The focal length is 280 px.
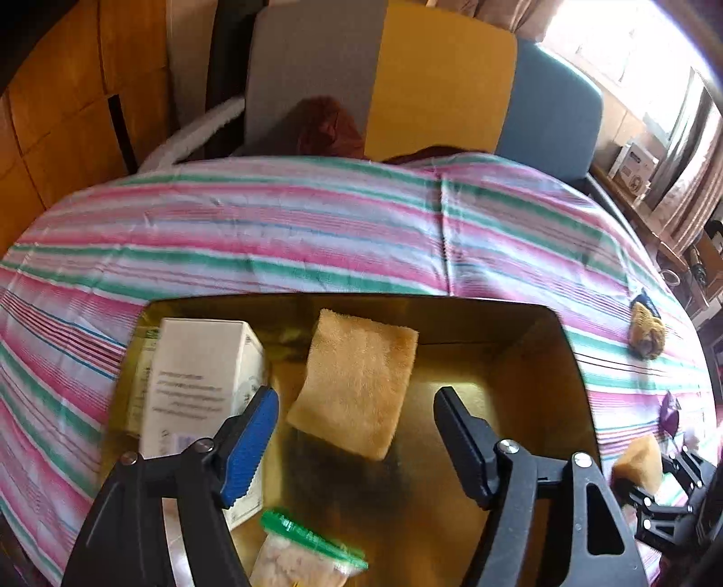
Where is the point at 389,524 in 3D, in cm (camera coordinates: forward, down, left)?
(12.6, 12.1, -2.0)

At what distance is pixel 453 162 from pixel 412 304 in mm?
306

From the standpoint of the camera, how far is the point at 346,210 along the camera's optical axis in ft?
0.86

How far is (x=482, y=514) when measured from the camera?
12.9 centimetres

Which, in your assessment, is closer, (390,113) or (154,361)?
(154,361)

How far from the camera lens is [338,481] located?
0.14 metres

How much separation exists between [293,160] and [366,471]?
1.104 ft

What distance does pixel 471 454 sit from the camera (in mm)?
73

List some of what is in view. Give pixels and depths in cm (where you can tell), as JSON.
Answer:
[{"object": "white printed carton", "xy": [198, 384], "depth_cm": 10.6}, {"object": "tan fluffy folded cloth", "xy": [356, 384], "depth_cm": 13.5}, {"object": "gold-lined rectangular box", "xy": [533, 361], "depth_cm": 17.3}, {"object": "green-lidded clear tub", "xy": [307, 556]}]

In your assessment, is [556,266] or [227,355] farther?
[556,266]

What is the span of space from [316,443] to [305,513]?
44 millimetres

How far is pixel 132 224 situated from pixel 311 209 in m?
0.23

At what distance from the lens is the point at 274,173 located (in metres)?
0.29

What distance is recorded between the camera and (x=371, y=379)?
0.450 feet

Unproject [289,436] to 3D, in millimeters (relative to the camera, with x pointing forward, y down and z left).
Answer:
(150, 72, 39)

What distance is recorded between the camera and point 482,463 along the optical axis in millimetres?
67

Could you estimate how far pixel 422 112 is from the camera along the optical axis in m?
0.59

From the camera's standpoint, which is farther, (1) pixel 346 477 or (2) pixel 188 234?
(2) pixel 188 234
